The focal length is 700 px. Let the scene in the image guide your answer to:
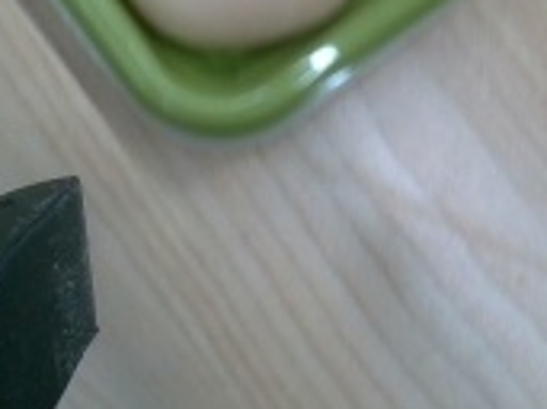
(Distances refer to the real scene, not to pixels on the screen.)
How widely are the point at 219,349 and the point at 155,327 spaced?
0.052 feet

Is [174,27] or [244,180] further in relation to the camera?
[244,180]

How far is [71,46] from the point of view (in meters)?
0.17

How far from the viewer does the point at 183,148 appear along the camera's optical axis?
0.549 feet

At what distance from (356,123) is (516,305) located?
2.36 inches

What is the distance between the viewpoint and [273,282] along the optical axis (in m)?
0.17

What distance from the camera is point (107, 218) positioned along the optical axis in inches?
6.56

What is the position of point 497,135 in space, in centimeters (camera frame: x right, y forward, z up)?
(5.6, 17.0, 1.7)

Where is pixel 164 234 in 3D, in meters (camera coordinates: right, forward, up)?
(-0.025, 0.167, -0.007)

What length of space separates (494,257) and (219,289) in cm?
6.8

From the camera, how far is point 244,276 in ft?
0.55

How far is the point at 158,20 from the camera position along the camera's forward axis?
142 millimetres

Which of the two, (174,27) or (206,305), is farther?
(206,305)

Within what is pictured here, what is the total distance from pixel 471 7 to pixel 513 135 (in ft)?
0.11

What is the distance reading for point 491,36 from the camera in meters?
0.17

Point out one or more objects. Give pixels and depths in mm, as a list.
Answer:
- dish [292, 91]: 135 mm

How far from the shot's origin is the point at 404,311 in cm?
16.7
